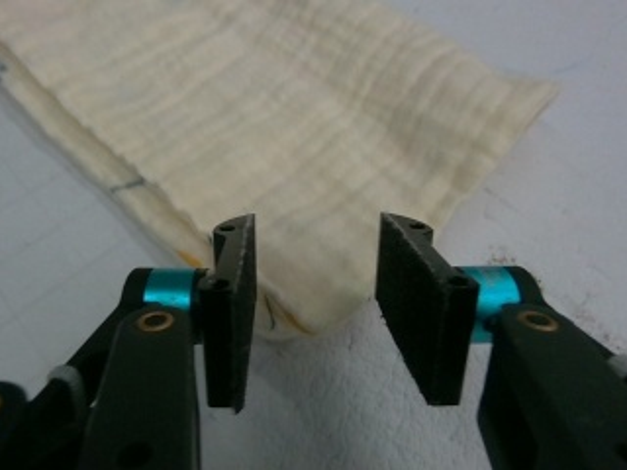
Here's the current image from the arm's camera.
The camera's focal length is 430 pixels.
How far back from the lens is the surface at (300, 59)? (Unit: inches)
Its depth is about 7 inches.
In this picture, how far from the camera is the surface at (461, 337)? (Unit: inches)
About 3 inches from the camera.
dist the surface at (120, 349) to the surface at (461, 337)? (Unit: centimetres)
I'd say 5 centimetres.
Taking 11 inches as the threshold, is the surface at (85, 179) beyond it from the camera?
Nope.
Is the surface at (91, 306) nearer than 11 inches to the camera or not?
Yep.
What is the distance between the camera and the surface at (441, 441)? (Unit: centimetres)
It's 11 centimetres away.
